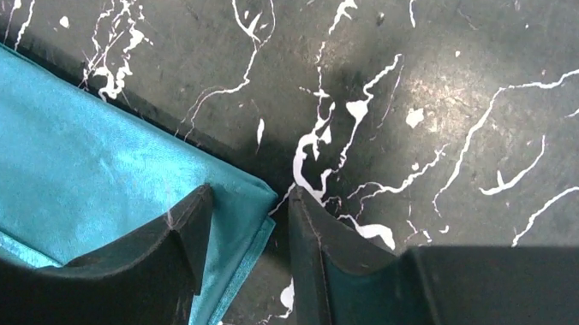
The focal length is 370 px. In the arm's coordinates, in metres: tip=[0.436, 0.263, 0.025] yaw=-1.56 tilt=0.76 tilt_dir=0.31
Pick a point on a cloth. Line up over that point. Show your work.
Cloth: at (40, 172)
Spot straight below the gripper: (250, 191)
Gap right in the picture ≈ -0.108 m
Gap up in the picture ≈ 0.002 m
Picture right, in the arm's axes = (cos(yaw), sin(yaw)) = (cos(-1.56), sin(-1.56)) = (0.011, -1.000)
Picture up, in the arm's axes = (-sin(yaw), cos(yaw)) = (1.000, 0.011)
Move = gap right * picture right + gap up * picture up = -0.108 * (0.011, -1.000) + 0.002 * (1.000, 0.011) = (0.001, 0.108) m
Target = tip + move = (0.436, 0.263) + (0.001, 0.108) = (0.437, 0.371) m
Length of the move = sqrt(0.001^2 + 0.108^2) = 0.108 m
Lined up before moving (within 0.02 m)? 0.108 >= 0.02, so no
